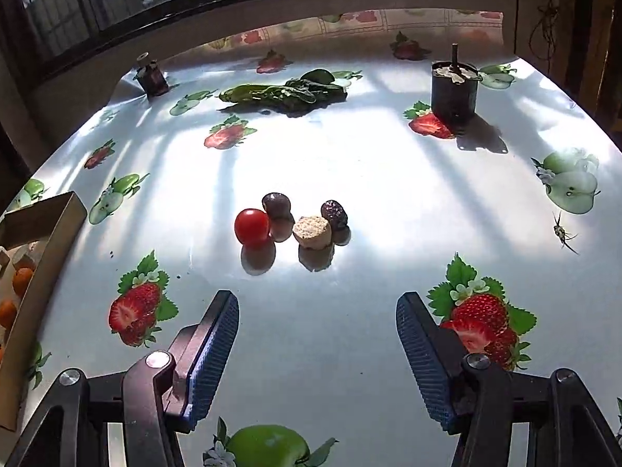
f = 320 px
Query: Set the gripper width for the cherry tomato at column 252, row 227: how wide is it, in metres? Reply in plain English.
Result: To fit around the cherry tomato at column 252, row 227, the fingers should spread 0.028 m.
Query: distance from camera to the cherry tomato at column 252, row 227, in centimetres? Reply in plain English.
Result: The cherry tomato at column 252, row 227 sits 24.5 cm from the camera.
